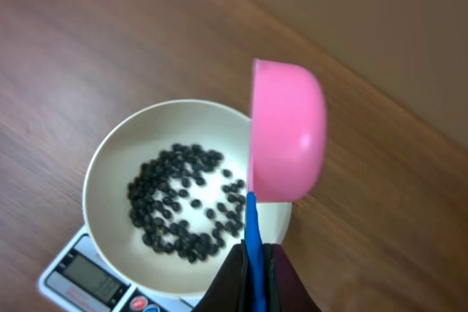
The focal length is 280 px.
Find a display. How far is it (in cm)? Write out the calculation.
Pixel: (98, 282)
Edges: (70, 263), (113, 293)
Apparent span = sqrt((113 - 70)^2 + (293 - 263)^2) = 52 px
Actual span ≈ 5.0 cm
Distance = focal length * actual span / apparent span = 280 * 5.0 / 52 = 26.9 cm
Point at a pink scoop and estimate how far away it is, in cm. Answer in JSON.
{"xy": [289, 107], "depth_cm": 12.1}
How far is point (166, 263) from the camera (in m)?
0.26
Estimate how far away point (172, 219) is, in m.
0.28
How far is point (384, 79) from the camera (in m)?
0.45
